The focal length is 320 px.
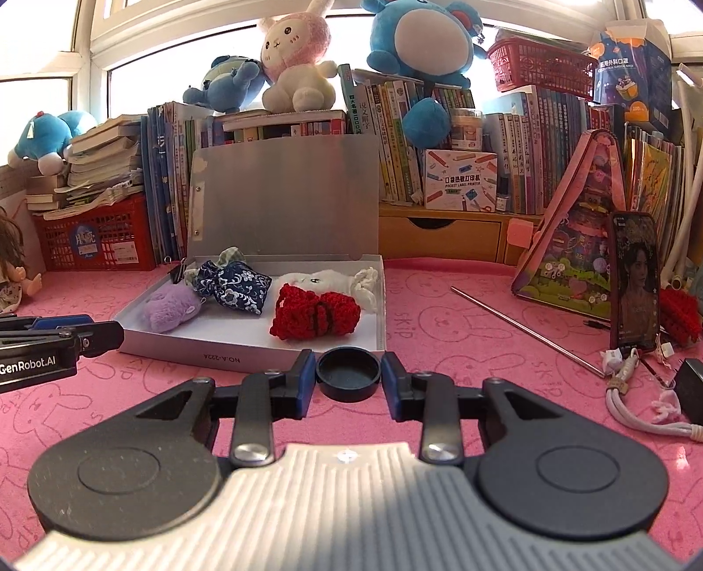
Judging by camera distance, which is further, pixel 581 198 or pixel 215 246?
pixel 215 246

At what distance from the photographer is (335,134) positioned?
46.9 cm

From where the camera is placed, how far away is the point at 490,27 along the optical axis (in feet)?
1.603

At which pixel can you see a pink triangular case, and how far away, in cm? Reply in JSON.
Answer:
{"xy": [571, 247], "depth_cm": 35.6}

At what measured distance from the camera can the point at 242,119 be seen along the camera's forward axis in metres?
0.480

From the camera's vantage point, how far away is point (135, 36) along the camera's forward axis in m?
0.537

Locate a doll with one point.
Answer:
(14,273)

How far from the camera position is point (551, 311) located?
1.227 feet

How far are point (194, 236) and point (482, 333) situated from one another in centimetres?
45.5

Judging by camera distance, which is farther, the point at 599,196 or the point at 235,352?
the point at 599,196

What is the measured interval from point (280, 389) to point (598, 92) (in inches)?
28.08

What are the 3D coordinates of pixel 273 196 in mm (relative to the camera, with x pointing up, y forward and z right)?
(130, 493, -116)

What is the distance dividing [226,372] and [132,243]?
0.404 meters

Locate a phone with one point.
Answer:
(635,280)

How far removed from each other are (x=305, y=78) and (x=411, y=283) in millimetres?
393

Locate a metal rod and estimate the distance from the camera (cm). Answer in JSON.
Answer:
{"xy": [523, 328], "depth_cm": 33.9}

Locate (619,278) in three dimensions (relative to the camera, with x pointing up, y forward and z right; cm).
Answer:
(0.1, 27.5, 30.6)

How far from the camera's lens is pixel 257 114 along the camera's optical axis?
48.6 centimetres

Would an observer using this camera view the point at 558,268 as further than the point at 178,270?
No

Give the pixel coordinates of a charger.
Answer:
(690, 392)

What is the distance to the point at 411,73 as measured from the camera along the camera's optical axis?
0.482m

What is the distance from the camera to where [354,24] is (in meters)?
0.541
